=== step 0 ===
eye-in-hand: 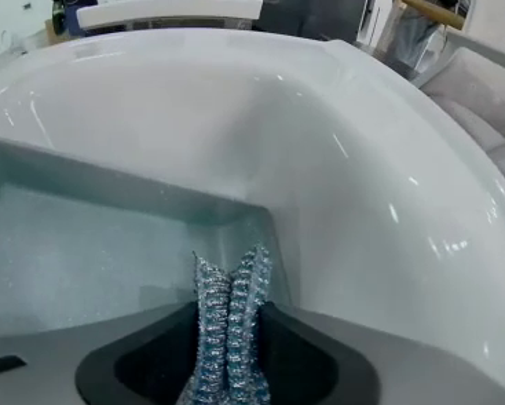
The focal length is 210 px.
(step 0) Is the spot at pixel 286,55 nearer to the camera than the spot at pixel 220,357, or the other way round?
The spot at pixel 220,357
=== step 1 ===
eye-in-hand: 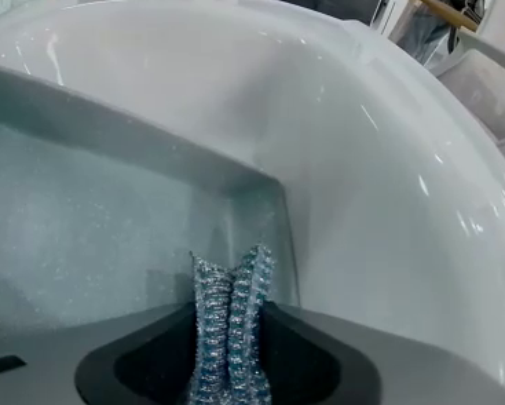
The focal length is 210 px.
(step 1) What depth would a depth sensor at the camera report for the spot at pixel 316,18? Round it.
~18 centimeters
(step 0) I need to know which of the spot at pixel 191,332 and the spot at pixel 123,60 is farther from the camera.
The spot at pixel 123,60
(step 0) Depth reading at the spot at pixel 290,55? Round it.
~18 centimeters
